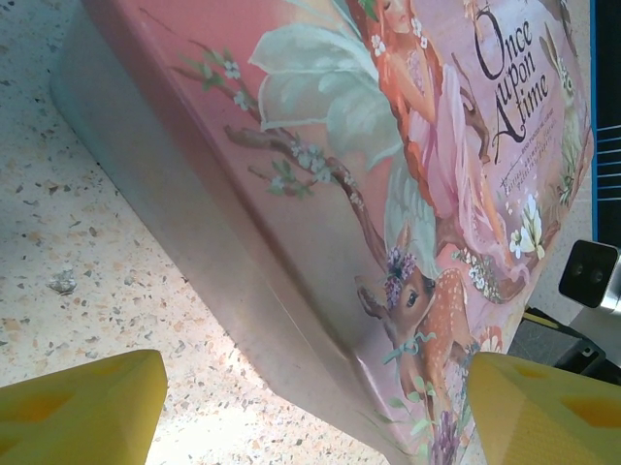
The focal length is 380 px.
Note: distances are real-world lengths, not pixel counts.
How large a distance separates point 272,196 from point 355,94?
3.9 cm

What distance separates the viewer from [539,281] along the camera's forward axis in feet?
1.34

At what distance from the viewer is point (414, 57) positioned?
0.12 metres

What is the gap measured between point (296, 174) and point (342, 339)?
1.67 inches

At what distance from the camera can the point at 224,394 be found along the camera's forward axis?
16.8 cm

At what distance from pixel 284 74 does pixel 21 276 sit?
0.11 metres

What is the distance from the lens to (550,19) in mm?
194

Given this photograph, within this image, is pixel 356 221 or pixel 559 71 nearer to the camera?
pixel 356 221

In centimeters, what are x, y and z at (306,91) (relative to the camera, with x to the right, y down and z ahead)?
(-0.1, -3.3, 8.9)

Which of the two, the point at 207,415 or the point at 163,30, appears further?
the point at 207,415

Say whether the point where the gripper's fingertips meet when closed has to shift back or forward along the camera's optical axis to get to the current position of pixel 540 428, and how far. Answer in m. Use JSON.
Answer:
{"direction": "back", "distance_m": 0.028}

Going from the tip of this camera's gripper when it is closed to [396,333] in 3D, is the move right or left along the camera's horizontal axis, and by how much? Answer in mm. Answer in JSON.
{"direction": "right", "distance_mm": 23}

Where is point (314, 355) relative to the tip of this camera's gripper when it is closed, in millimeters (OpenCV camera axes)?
(0, 2, 17)

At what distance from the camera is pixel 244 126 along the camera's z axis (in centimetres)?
7.9

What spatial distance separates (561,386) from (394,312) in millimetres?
44

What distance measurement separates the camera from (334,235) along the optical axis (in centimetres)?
9.4

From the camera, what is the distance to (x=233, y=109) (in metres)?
0.08

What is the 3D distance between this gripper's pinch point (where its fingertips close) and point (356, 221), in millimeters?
39

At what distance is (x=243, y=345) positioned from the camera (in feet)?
0.54

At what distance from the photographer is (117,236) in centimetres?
14.1

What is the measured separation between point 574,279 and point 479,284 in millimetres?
164

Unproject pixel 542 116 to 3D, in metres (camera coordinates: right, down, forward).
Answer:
(0.116, -0.058, 0.187)

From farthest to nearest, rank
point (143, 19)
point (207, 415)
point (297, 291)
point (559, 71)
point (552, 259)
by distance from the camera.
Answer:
point (552, 259) → point (559, 71) → point (207, 415) → point (297, 291) → point (143, 19)

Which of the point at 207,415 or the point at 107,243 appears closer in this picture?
the point at 107,243

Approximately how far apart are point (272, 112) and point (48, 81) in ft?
0.31

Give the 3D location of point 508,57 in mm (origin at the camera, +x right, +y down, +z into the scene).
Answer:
(86, -76, 163)

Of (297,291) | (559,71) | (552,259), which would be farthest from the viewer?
(552,259)
